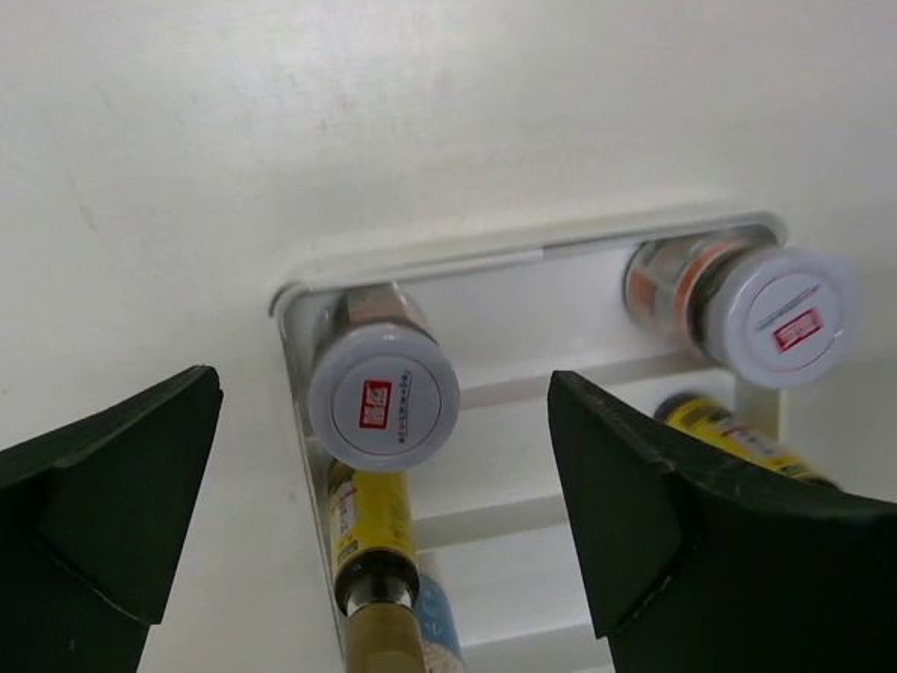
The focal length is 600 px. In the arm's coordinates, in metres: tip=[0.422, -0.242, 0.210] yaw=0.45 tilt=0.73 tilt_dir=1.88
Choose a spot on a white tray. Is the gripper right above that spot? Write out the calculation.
White tray: at (522, 306)
Spot straight below the gripper: (362, 321)
Error right in the picture ≈ 0.095 m
Error up in the picture ≈ -0.009 m (as if seen from straight overhead; perspective puts the point's pixel above the landing spot)
Picture right, in the arm's axes = (cos(yaw), sin(yaw)) = (cos(0.45), sin(0.45)) = (0.900, 0.435)
Picture up, in the arm's axes = (-sin(yaw), cos(yaw)) = (-0.435, 0.900)
Move = error right * picture right + error up * picture up = 0.095 * (0.900, 0.435) + (-0.009) * (-0.435, 0.900) = (0.089, 0.033) m
Goal = tip + move = (0.422, -0.242) + (0.089, 0.033) = (0.511, -0.209) m
Length of the move = sqrt(0.089^2 + 0.033^2) = 0.095 m
Lined up (within 0.02 m)? 0.095 >= 0.02, so no
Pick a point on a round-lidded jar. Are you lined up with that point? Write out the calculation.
Round-lidded jar: at (384, 389)
Spot straight below the gripper: (362, 321)
Error right in the picture ≈ 0.008 m
Error up in the picture ≈ -0.025 m
Picture right, in the arm's axes = (cos(yaw), sin(yaw)) = (cos(0.45), sin(0.45)) = (0.900, 0.435)
Picture up, in the arm's axes = (-sin(yaw), cos(yaw)) = (-0.435, 0.900)
Move = error right * picture right + error up * picture up = 0.008 * (0.900, 0.435) + (-0.025) * (-0.435, 0.900) = (0.018, -0.019) m
Goal = tip + move = (0.422, -0.242) + (0.018, -0.019) = (0.440, -0.261) m
Length of the move = sqrt(0.018^2 + (-0.019)^2) = 0.026 m
Lined up (within 0.02 m)? 0.026 >= 0.02, so no
